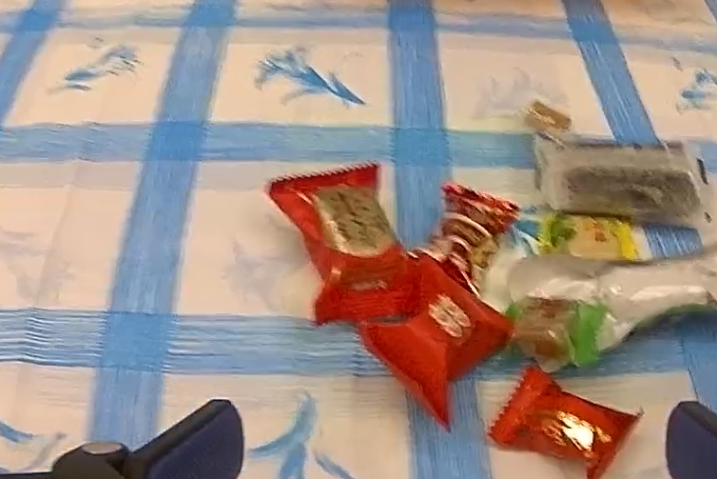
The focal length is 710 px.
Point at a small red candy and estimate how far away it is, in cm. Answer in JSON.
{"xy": [540, 418], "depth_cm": 24.4}
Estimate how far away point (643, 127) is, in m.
0.38
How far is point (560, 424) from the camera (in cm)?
24.1
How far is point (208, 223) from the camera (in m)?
0.29
